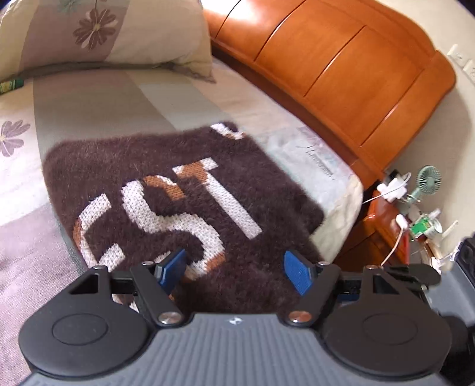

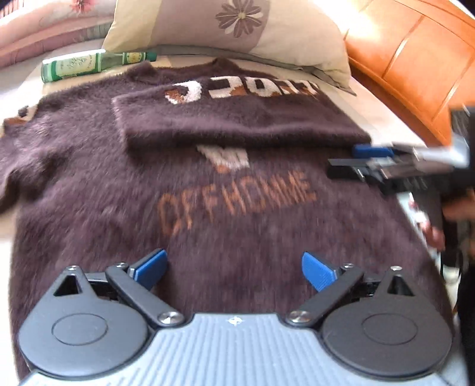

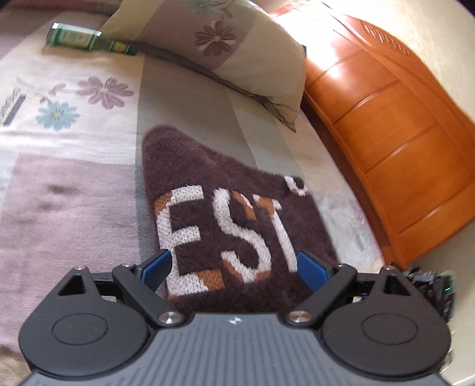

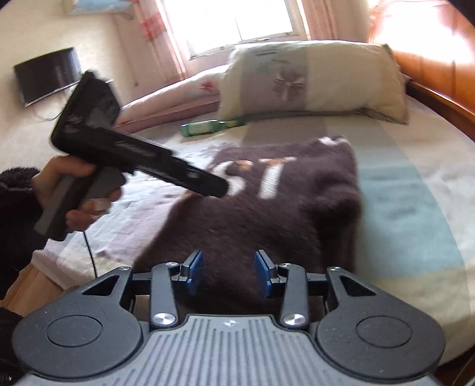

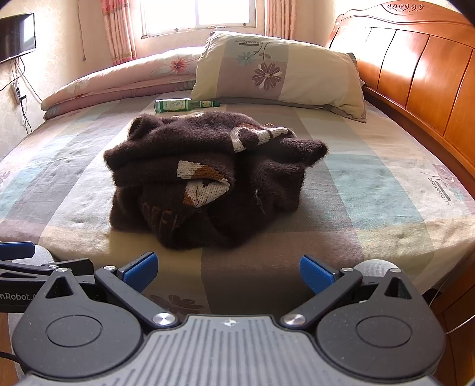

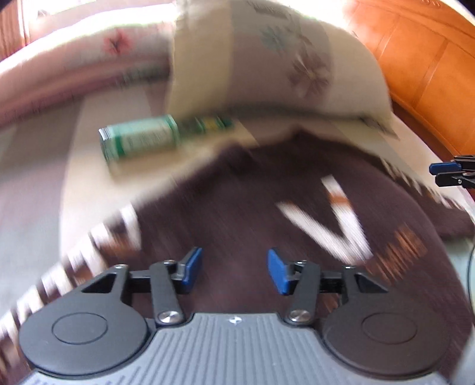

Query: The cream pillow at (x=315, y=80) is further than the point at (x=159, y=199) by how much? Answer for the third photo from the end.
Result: about 95 mm
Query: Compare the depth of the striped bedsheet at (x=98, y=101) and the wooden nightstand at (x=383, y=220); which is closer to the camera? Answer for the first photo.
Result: the striped bedsheet
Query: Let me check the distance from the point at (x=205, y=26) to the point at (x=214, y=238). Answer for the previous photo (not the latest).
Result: about 2800 mm
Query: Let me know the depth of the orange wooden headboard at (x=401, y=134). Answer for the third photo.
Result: about 649 mm
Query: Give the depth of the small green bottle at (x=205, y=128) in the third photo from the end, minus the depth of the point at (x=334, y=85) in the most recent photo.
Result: 348 mm
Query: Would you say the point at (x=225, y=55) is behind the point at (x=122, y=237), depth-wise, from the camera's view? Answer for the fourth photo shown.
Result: yes
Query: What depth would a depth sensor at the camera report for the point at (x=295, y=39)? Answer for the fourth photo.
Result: about 1995 mm
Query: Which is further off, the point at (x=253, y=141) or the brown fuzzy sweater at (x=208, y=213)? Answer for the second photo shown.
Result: the point at (x=253, y=141)
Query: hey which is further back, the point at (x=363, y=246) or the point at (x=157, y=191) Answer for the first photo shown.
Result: the point at (x=363, y=246)
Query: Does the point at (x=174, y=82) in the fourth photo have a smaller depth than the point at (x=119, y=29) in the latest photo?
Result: no
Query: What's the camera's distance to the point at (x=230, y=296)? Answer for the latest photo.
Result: about 217 mm
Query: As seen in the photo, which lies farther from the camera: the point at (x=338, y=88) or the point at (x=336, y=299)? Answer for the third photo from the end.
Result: the point at (x=338, y=88)
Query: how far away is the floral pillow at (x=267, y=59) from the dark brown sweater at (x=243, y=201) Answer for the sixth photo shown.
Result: about 296 mm
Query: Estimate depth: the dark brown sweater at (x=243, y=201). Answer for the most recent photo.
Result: about 302 mm
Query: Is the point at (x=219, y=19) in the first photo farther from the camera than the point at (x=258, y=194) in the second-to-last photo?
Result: yes
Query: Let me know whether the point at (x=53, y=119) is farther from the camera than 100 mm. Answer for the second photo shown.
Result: yes
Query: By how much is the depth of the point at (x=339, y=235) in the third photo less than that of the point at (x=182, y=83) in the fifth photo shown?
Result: 458 mm
